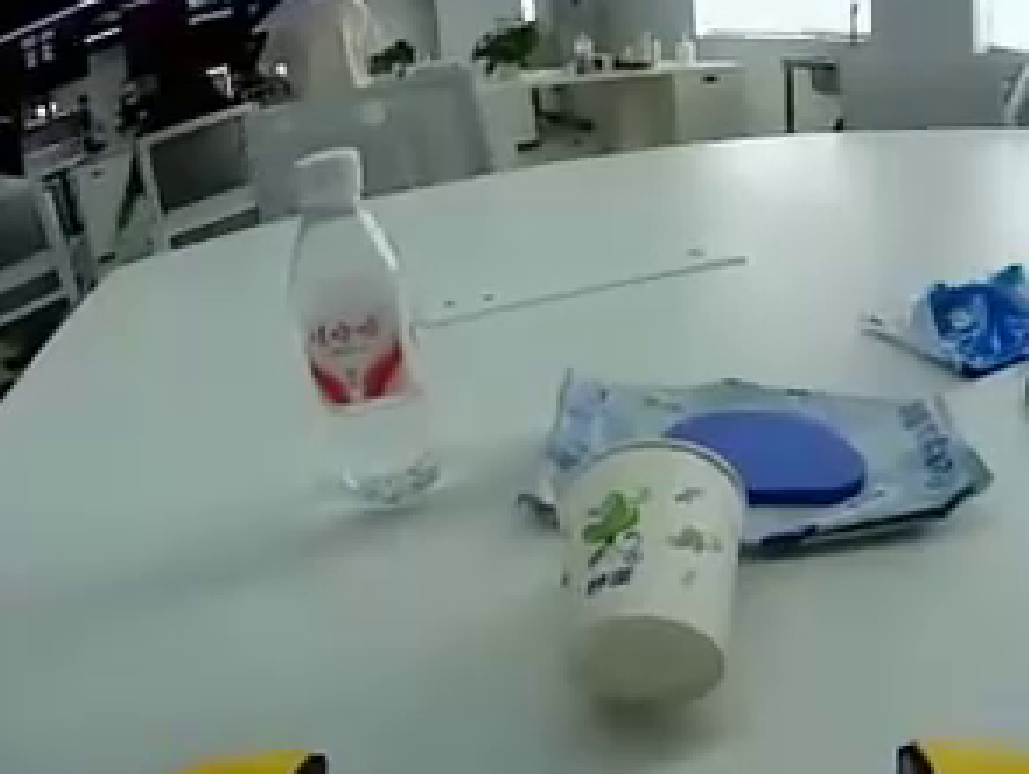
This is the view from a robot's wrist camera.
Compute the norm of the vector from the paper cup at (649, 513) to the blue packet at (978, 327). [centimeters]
Somewhere around 34.1 cm.
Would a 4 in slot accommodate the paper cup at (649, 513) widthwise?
Yep.
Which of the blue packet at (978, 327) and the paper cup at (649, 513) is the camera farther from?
The more distant is the blue packet.
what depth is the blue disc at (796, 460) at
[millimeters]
Close to 355 mm.
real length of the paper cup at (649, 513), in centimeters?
Probably 9.4 cm.
